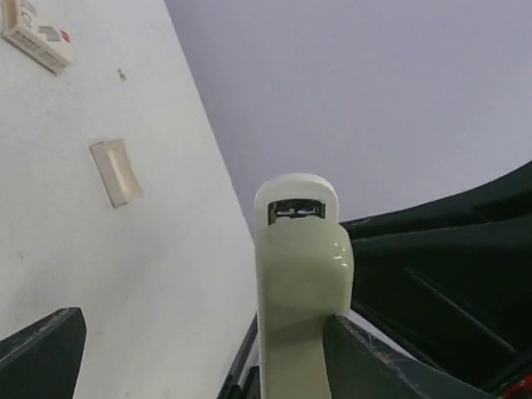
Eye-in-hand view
Input: tcp to the box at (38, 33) along the approach axis, how far
Answer in m. Return JSON.
Output: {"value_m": 0.253}
Input: How far to the left or right of where the gripper is pointing is the box (m)? Return JSON. Positive means left.
Output: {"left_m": 0.121}
Input: How far apart are the fingertips and the beige cover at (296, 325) (m)? Return JSON.
Output: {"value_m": 0.029}
